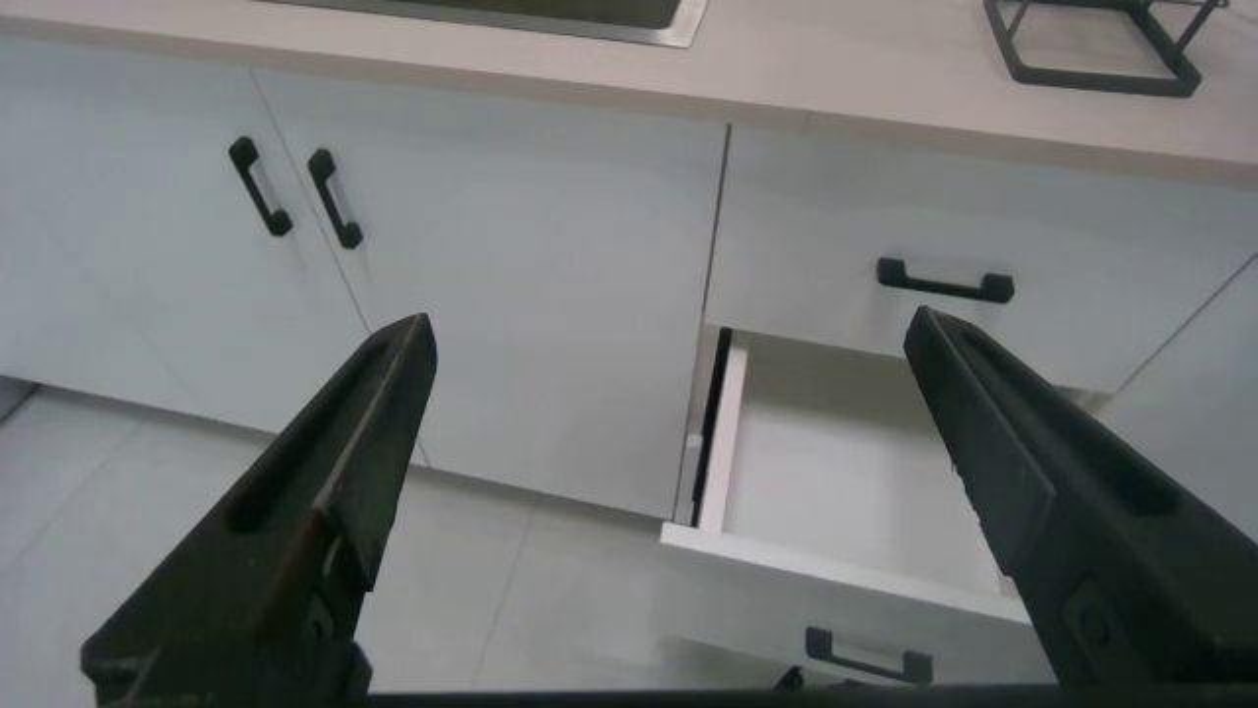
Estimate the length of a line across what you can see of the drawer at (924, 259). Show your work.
Real span ≈ 37.0 cm
Endpoints: (718, 233), (1210, 296)
Apparent span = √((1210 − 718)² + (296 − 233)²) = 496 px
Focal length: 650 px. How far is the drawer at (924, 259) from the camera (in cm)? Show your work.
Distance = focal length × real span / apparent span = 650 × 37.0 / 496 = 48.5 cm
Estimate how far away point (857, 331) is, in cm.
57.9
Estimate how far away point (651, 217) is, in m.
0.54
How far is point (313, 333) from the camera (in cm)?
77.7
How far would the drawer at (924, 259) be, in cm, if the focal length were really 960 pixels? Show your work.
Distance = focal length × real span / apparent span = 960 × 37.0 / 496 = 71.6 cm
